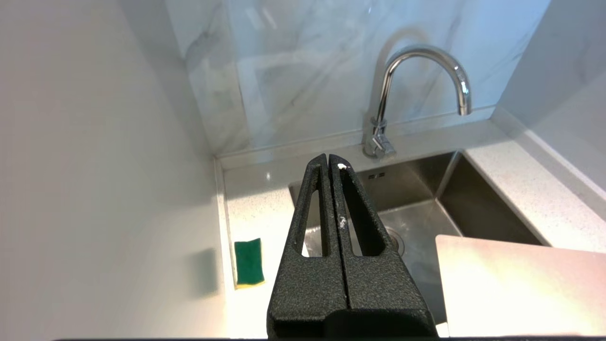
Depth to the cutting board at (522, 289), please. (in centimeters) 61.0cm
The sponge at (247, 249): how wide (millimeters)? 49mm
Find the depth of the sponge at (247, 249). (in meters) 0.640m
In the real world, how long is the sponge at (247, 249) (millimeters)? 92mm
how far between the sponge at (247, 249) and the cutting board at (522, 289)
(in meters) 0.563m
